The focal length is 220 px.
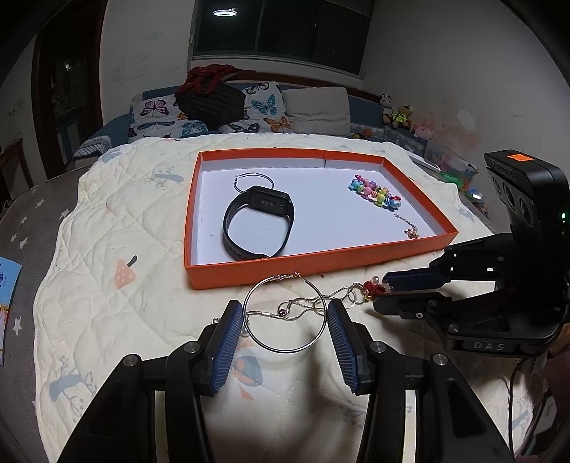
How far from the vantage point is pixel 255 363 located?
14.5 cm

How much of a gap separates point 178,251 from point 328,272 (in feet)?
0.50

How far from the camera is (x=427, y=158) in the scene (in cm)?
161.6

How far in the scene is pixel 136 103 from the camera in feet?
3.80

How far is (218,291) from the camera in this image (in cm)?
18.3

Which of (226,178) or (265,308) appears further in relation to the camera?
(226,178)

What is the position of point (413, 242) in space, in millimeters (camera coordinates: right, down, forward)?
(141, -5, 213)

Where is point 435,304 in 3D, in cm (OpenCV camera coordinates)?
(10.9, 4.2, 12.8)

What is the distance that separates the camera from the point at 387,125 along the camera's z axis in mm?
2039

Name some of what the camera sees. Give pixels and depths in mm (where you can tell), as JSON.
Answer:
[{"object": "thin gold chain", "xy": [409, 227]}, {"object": "quilt", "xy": [106, 285], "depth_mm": 158}, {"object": "black watch band", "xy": [258, 223]}, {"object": "large silver hoop", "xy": [285, 315]}, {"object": "colourful bead bracelet", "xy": [374, 190]}, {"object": "dark bag", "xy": [214, 100], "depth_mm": 1302}]

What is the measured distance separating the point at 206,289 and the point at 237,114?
161.9 cm

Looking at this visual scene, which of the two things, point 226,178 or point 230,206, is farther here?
point 226,178

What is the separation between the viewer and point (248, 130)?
1.47 metres

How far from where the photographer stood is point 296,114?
157.2cm

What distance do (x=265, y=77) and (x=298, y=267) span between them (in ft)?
7.19

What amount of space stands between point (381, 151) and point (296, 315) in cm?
54.6

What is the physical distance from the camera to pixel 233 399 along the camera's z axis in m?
0.12

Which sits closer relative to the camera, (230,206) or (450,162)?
(230,206)
